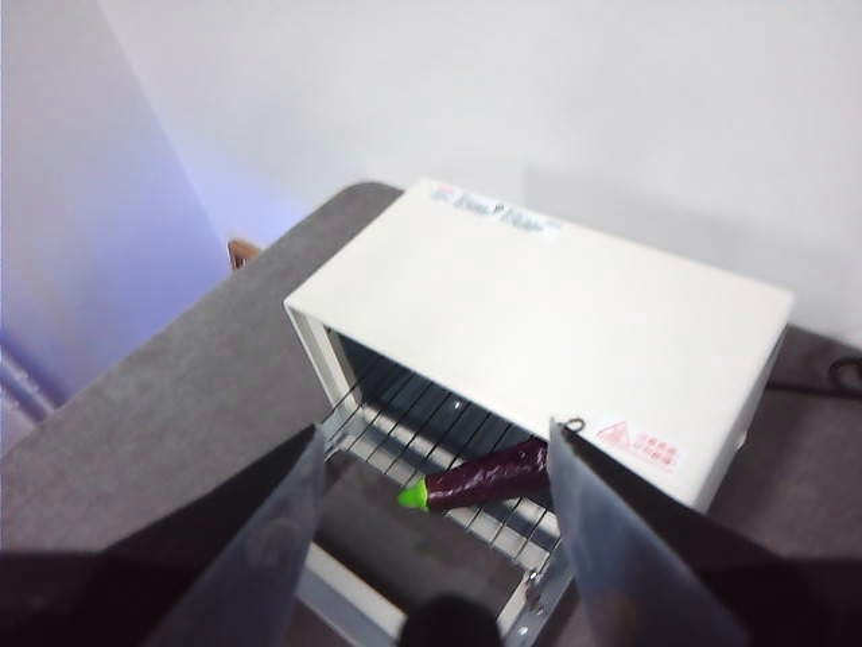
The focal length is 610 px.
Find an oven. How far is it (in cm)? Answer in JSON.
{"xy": [566, 298], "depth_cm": 47.8}
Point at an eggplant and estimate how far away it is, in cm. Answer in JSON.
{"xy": [492, 475], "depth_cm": 48.3}
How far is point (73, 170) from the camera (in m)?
1.18
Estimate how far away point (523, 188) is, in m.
0.78
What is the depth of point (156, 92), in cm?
118.8
